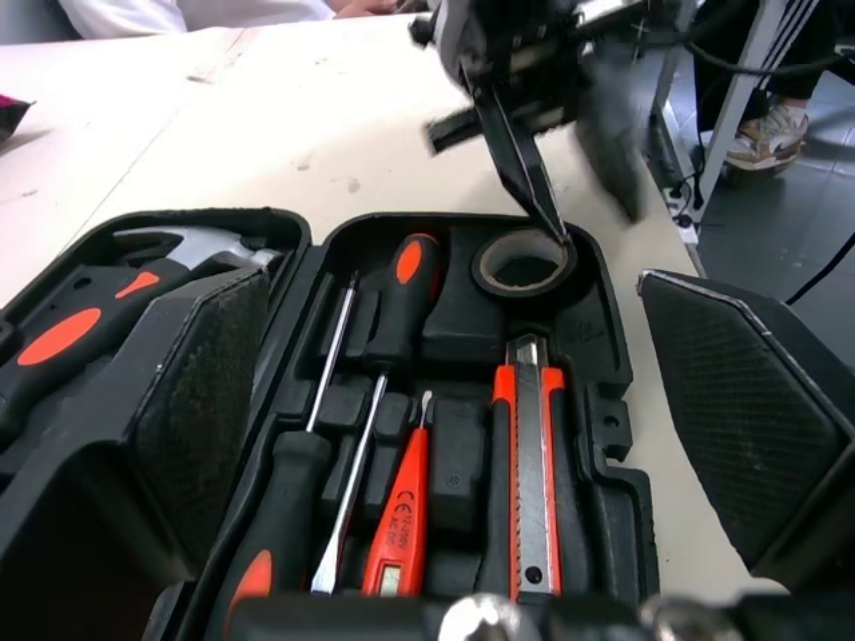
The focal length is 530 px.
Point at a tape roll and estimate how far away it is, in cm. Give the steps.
Position in the image: (488, 274)
Edges: (473, 263), (576, 263)
Size in the image = 576 - 473 = 103 px
Physical size ≈ 4.9 cm
Depth = focal length · physical size / size in the image = 530 · 4.9 / 103 = 25.2 cm
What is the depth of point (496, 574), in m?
0.17
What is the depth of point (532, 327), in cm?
23.6
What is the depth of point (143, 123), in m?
0.51
